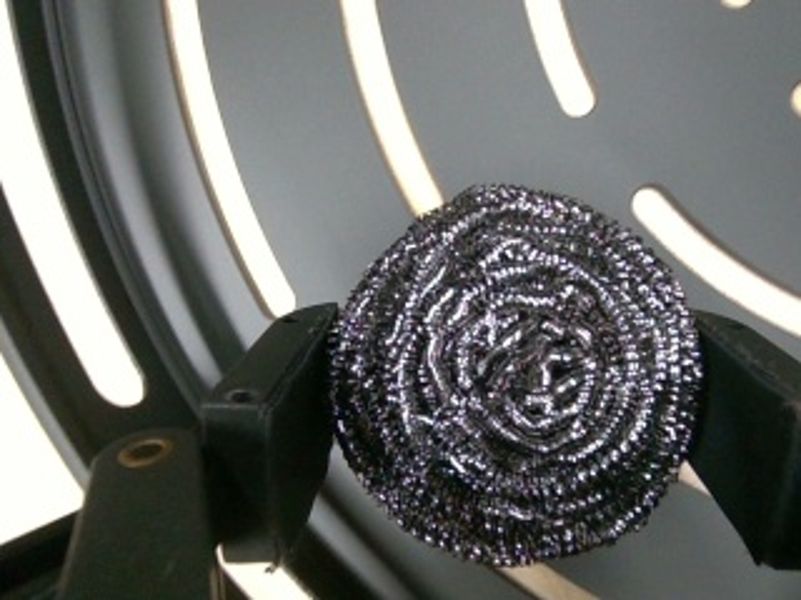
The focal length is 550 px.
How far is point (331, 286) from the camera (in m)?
0.125
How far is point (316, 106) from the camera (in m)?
0.124
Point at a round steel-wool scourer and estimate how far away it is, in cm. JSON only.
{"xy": [519, 356], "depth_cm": 6.9}
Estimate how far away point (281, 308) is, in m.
0.126
